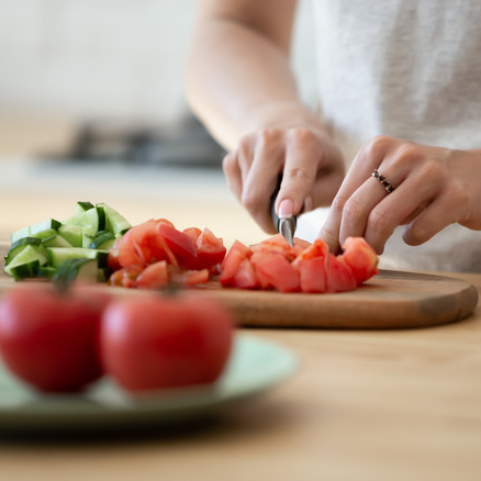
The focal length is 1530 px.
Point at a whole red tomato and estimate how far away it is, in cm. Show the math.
Position in the image: (166, 340)
Endpoints: (101, 346), (232, 336)
Size in pixels = sqrt((232 - 101)**2 + (346 - 336)**2) = 131 px
Real size ~ 6.9 cm
Depth = focal length * real size / size in pixels = 1530 * 6.9 / 131 = 80.6 cm
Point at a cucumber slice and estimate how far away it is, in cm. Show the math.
Position in the image: (75, 254)
Endpoints: (47, 255), (107, 256)
Size in pixels = sqrt((107 - 47)**2 + (256 - 255)**2) = 60 px
Real size ~ 4.7 cm
Depth = focal length * real size / size in pixels = 1530 * 4.7 / 60 = 119.8 cm
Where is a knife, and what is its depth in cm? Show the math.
Position in the image: (280, 221)
Endpoints: (278, 176), (290, 246)
Size in pixels = sqrt((290 - 278)**2 + (246 - 176)**2) = 71 px
Real size ~ 6.1 cm
Depth = focal length * real size / size in pixels = 1530 * 6.1 / 71 = 131.5 cm
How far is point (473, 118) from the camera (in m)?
1.49
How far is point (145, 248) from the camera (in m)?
1.18
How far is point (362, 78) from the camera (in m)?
1.55
